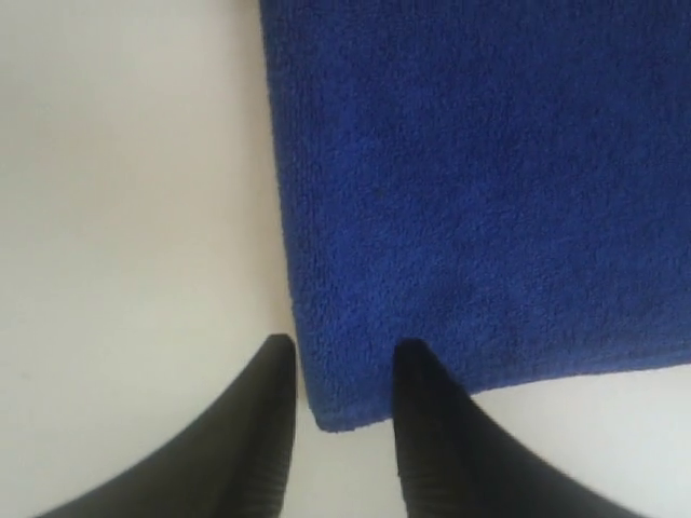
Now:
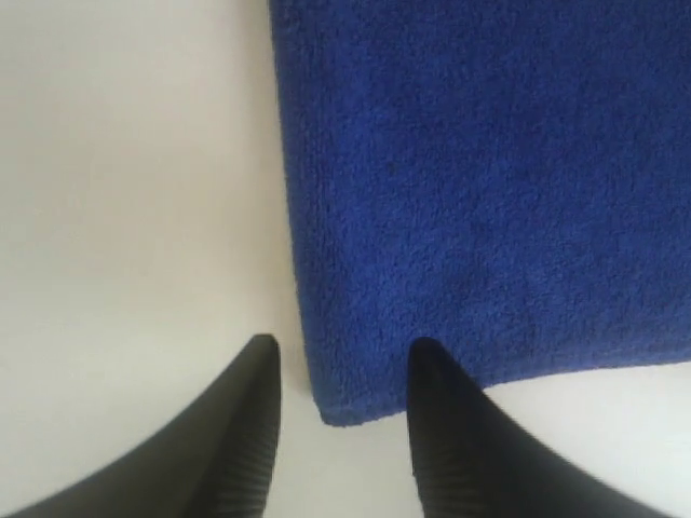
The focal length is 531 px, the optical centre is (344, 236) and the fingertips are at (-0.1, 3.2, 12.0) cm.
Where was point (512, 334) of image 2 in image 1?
[495, 343]
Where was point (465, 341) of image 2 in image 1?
[451, 351]
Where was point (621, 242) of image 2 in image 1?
[598, 255]
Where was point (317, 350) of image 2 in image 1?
[311, 362]
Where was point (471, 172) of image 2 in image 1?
[452, 194]
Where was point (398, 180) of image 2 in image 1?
[385, 204]
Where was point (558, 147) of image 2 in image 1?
[535, 168]
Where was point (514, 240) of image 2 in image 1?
[495, 256]
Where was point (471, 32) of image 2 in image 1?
[450, 67]
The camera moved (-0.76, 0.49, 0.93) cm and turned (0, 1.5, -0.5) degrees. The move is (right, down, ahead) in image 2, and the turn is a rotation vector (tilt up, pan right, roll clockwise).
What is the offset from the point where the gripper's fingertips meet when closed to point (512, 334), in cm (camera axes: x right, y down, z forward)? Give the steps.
Same point in image 1: (495, 343)
Lens distortion: small
Without the rotation = (495, 343) rotated by (0, -1.5, 0.5) degrees = (479, 343)
Disparity in x = 479 - 512 = -33 px
Pixels from centre = 479 - 344 = 135 px
Depth = (focal length * move right - pixels from centre * move ahead) / disparity = (531 * (-0.76) - 135 * 0.93) / (-33) = (-403.56 - 125.55) / (-33) = -529.11 / (-33) = 16.0 cm
Right of the camera = (x - centre x) * depth / focal length = (512 - 344) * 16.0 / 531 = 5.1 cm
Down from the camera = (y - centre y) * depth / focal length = (334 - 236) * 16.0 / 531 = 3.0 cm
Offset = (right, down, depth) - fingertips = (5.1, 3.0, 16.0) - (-0.1, 3.2, 12.0) = (5.2, -0.2, 4.0) cm
Between the fingers? no
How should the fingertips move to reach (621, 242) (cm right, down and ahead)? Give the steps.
Same point in image 1: (598, 255)
Lens distortion: small
Without the rotation = (598, 255) rotated by (0, -1.5, 0.5) degrees = (581, 257)
Disparity in x = 581 - 621 = -40 px
Pixels from centre = 581 - 344 = 237 px
Depth = (focal length * move right - pixels from centre * move ahead) / disparity = (531 * (-0.76) - 237 * 0.93) / (-40) = (-403.56 - 220.41) / (-40) = -623.97 / (-40) = 15.6 cm
Right of the camera = (x - centre x) * depth / focal length = (621 - 344) * 15.6 / 531 = 8.1 cm
Down from the camera = (y - centre y) * depth / focal length = (242 - 236) * 15.6 / 531 = 0.2 cm
Offset = (right, down, depth) - fingertips = (8.1, 0.2, 15.6) - (-0.1, 3.2, 12.0) = (8.2, -3.0, 3.6) cm
Between the fingers? no
